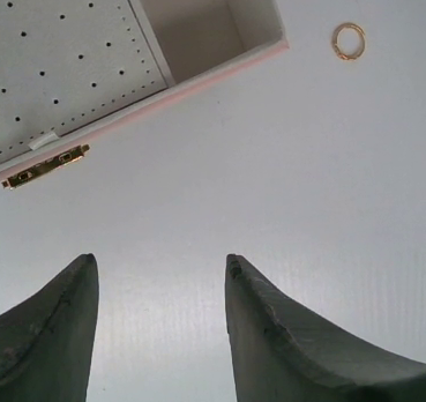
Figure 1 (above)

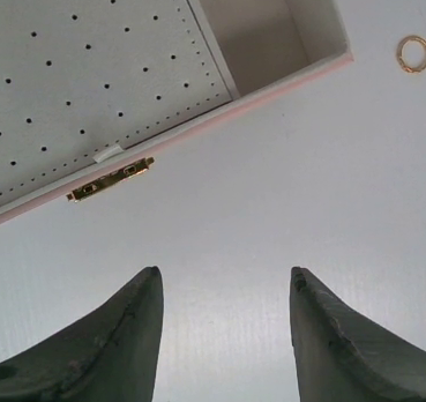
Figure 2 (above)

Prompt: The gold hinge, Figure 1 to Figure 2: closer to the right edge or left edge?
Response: Right edge.

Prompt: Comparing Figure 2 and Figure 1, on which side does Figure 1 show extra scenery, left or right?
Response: Right.

